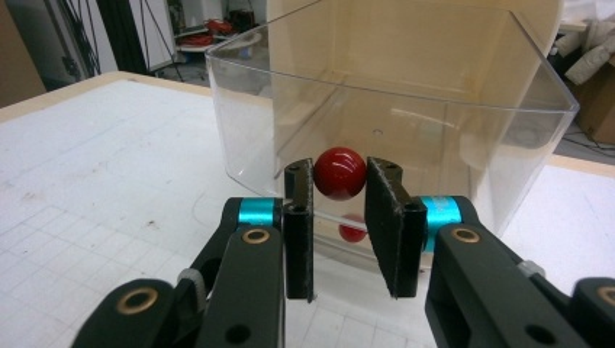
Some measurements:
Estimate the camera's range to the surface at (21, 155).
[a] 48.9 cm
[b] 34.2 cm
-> [b] 34.2 cm
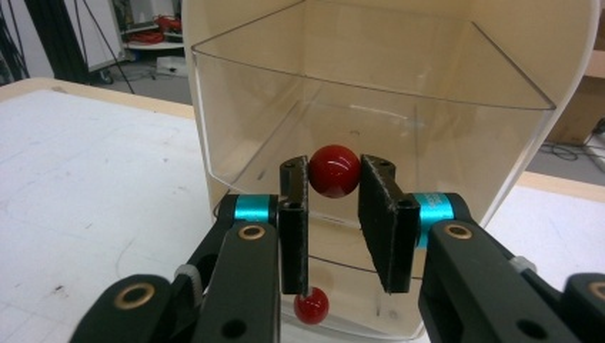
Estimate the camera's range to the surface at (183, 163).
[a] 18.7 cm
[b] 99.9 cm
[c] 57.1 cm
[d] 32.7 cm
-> [d] 32.7 cm
